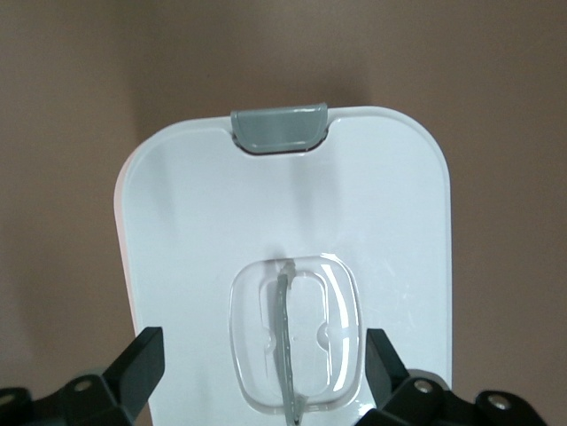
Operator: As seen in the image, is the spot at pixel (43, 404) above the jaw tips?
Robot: Nope.
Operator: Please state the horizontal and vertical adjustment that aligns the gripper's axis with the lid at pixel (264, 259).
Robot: Left: 0.6 centimetres, up: 2.4 centimetres.
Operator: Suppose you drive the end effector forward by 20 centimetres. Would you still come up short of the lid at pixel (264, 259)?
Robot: Nope.
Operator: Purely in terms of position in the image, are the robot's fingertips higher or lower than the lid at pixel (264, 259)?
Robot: Lower.
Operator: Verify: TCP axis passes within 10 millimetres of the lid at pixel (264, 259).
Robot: Nope.
